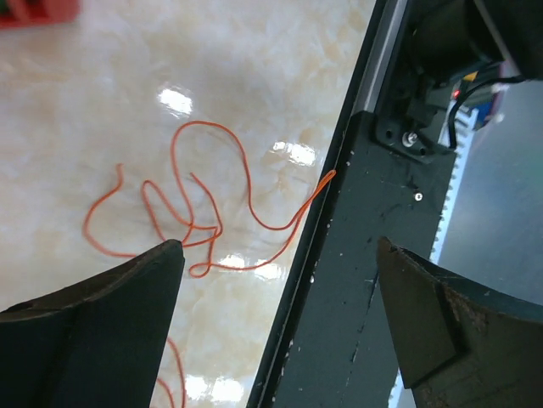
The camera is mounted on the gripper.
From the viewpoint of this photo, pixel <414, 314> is 10.5 cm away.
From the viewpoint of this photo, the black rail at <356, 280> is 28.6 cm away.
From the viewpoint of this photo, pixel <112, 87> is 21.4 cm away.
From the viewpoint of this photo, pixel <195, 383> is 24.2 cm away.
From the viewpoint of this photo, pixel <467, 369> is 7.6 cm away.
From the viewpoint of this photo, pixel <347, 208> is 28.1 cm away.
